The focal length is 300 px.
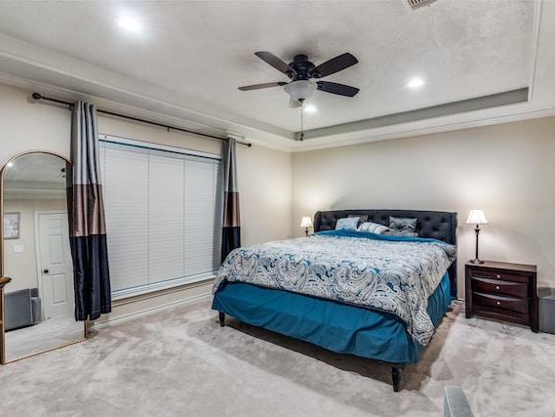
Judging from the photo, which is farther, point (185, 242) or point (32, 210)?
point (185, 242)

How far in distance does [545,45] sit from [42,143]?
423 centimetres

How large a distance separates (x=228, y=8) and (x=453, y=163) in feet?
11.4

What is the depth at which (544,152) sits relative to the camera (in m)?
3.38

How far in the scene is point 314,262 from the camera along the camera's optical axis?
2.61 metres

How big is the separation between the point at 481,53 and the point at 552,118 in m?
1.77

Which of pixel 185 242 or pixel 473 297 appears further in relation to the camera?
pixel 185 242

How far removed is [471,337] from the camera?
9.33 feet

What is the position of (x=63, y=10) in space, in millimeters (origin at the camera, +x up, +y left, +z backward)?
(1312, 1410, -2051)

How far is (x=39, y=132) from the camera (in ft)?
9.63

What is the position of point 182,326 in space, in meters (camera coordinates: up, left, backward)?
(-1.28, 1.02, -3.30)

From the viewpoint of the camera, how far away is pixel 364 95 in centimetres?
343

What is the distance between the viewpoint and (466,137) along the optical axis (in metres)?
3.91

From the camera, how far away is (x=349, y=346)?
223cm

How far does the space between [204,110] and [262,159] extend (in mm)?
1612

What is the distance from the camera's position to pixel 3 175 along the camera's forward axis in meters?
2.68

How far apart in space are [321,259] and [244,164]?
2686 millimetres

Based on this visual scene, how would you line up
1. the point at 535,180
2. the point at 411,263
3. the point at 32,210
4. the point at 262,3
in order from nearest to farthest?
the point at 262,3
the point at 411,263
the point at 32,210
the point at 535,180

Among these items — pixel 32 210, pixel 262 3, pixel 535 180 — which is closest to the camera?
pixel 262 3

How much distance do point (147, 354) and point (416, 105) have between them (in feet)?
13.3

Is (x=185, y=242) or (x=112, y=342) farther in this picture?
(x=185, y=242)

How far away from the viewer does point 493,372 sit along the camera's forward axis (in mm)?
2231

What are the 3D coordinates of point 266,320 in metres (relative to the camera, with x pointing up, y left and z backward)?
(-1.04, 0.09, -2.77)
